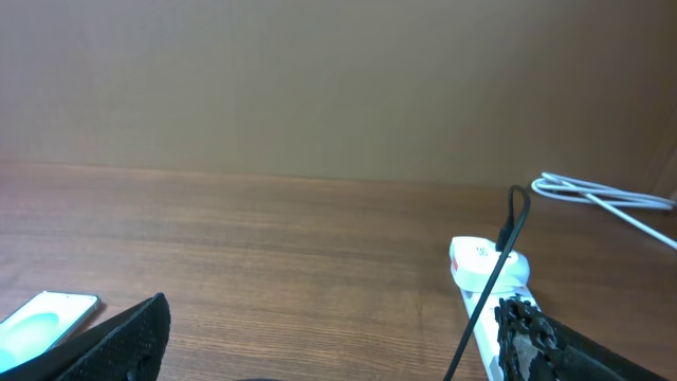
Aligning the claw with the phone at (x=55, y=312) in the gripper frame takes 26.7 cm to the left and 17.0 cm down.
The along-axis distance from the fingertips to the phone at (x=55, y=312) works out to 17.2 cm.
